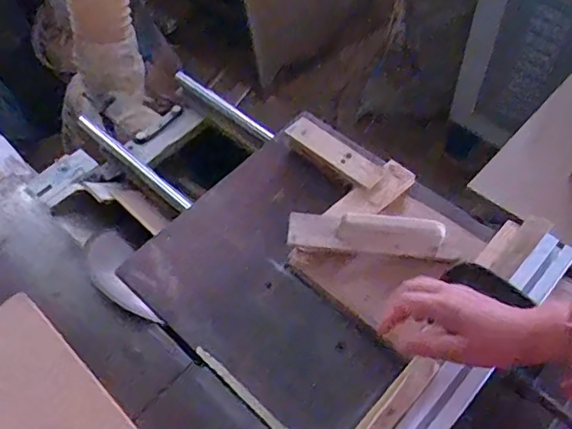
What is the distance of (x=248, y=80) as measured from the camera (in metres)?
1.84

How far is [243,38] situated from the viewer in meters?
1.68

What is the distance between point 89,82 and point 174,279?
0.54m

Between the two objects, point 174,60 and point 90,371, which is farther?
point 174,60

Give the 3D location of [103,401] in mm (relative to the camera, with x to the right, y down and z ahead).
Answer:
(-195, 200, 585)

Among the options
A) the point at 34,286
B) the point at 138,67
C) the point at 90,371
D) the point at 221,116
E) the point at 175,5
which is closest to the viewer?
the point at 90,371

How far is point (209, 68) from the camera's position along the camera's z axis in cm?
181.2

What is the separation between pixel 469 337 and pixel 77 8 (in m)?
0.87

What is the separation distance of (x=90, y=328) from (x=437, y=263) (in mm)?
411

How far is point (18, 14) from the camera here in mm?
1636

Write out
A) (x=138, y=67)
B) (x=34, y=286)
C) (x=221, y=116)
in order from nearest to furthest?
(x=34, y=286) < (x=221, y=116) < (x=138, y=67)

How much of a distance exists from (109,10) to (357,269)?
0.69 metres

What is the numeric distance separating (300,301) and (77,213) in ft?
1.16

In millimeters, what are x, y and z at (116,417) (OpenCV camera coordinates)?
(-177, 213, 573)

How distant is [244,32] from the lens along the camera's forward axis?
165.2 cm

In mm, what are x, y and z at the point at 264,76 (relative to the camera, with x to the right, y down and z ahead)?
(-73, -475, 1859)

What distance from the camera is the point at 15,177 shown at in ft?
2.60

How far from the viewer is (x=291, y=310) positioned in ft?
2.08

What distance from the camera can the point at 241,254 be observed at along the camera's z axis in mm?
691

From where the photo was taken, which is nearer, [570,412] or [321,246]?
[570,412]

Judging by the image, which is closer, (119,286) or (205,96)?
(119,286)

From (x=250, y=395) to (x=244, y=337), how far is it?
7.4cm

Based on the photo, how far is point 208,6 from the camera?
164.6cm
